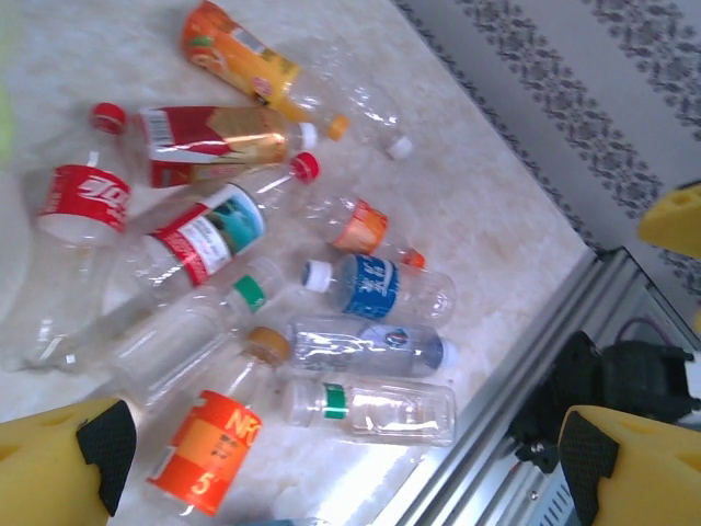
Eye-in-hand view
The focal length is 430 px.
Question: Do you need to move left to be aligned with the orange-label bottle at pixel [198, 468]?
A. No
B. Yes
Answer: B. Yes

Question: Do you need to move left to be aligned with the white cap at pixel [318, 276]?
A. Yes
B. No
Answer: A. Yes

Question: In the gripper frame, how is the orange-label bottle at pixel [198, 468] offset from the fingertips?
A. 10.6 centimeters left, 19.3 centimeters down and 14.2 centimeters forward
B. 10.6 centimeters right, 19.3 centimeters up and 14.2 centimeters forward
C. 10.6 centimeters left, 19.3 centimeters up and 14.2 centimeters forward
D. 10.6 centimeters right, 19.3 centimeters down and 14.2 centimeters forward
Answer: A. 10.6 centimeters left, 19.3 centimeters down and 14.2 centimeters forward

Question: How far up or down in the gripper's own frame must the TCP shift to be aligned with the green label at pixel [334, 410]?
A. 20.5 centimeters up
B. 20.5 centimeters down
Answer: B. 20.5 centimeters down

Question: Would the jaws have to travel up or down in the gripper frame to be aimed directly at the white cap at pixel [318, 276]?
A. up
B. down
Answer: B. down

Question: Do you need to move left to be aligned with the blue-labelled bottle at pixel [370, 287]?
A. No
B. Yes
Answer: A. No

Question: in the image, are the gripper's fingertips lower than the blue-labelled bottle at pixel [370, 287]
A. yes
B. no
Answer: A. yes

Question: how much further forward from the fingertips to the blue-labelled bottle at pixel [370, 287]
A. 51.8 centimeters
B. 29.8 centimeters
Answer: B. 29.8 centimeters

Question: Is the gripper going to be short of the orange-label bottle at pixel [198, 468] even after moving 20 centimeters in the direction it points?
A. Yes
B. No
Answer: B. No

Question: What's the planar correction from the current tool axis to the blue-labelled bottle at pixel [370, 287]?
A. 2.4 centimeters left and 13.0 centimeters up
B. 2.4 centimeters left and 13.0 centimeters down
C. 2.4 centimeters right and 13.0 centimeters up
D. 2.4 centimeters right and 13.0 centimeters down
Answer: D. 2.4 centimeters right and 13.0 centimeters down

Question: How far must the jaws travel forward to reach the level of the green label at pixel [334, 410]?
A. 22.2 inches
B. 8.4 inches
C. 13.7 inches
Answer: B. 8.4 inches

